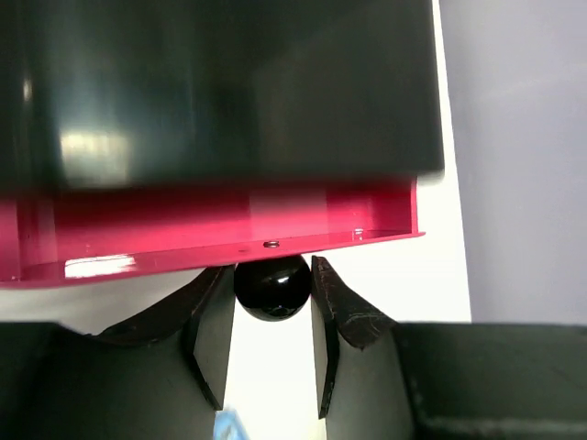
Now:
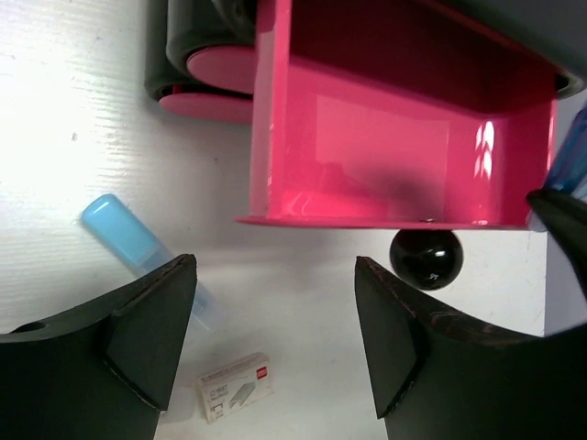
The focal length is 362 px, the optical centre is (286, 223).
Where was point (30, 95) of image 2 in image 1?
out of view
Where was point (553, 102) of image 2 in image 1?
[412, 185]
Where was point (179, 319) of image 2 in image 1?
on the gripper
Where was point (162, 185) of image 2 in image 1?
[22, 304]
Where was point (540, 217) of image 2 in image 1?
moved
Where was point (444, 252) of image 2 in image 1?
moved
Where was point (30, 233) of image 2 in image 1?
out of view
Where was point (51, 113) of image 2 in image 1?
out of view
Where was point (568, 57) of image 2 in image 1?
[408, 166]
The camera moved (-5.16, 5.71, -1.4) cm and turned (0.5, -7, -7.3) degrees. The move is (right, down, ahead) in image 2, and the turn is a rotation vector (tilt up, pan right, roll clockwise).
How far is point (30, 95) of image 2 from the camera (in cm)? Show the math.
Same point in image 1: out of view, so can't triangulate
Estimated depth: about 20.4 cm
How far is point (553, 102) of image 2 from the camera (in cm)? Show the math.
Same point in image 1: (412, 185)
Lens distortion: small
Corrected for the turn = (412, 185) rotated by (-0.5, 7, 7.3) degrees = (468, 206)
Parallax in y = 206 - 102 = 104 px
Pixels from centre = 206 - 223 = -17 px
Depth = (focal length * move down - pixels from centre * move ahead) / parallax = (362 * 5.71 - (-17) * (-1.4)) / 104 = (2067.02 - 23.8) / 104 = 2043.22 / 104 = 19.6 cm
